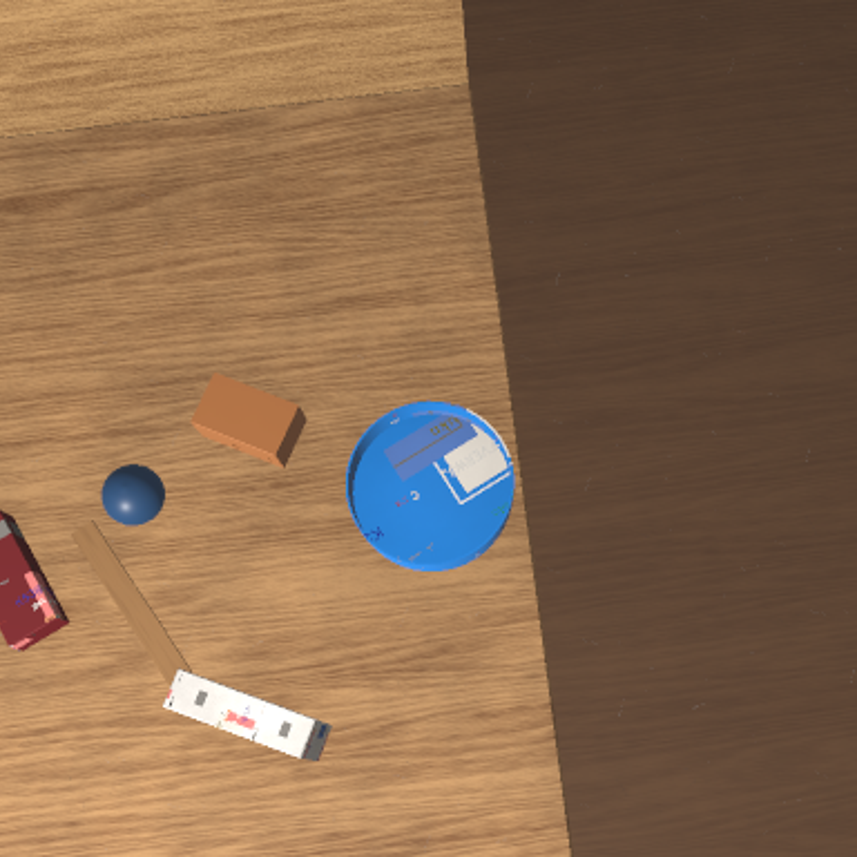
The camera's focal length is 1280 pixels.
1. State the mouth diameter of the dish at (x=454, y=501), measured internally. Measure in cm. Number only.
11.4
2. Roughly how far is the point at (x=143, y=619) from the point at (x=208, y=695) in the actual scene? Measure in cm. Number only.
11.1
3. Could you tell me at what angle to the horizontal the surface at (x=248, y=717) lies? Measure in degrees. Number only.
0
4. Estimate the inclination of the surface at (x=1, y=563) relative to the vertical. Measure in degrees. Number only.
90
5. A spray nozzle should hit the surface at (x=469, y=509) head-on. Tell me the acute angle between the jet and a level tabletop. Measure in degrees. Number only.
90
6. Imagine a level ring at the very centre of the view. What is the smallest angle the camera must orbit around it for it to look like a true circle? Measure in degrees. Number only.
17
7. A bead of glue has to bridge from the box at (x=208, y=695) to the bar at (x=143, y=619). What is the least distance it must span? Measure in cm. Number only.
1.1
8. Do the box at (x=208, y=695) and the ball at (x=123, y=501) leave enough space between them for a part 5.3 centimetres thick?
yes
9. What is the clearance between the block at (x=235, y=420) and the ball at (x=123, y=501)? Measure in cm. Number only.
4.2
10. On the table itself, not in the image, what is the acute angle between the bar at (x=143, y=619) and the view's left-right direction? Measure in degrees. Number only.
55
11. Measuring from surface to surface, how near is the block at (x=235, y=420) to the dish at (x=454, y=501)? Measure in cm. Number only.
4.8
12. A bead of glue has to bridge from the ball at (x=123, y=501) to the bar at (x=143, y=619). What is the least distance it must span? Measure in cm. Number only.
1.8
